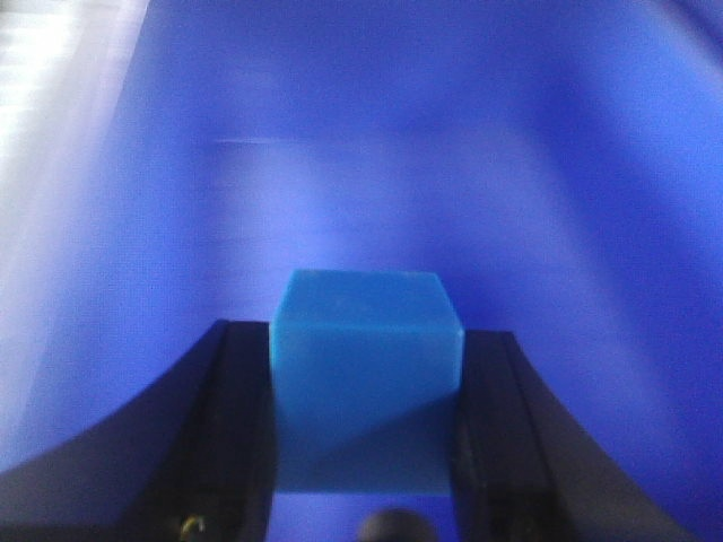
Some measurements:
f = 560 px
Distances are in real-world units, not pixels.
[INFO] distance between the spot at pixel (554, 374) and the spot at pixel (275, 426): 12.3 inches
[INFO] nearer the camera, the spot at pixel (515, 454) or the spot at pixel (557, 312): the spot at pixel (515, 454)
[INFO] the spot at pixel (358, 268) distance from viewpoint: 16.5 inches
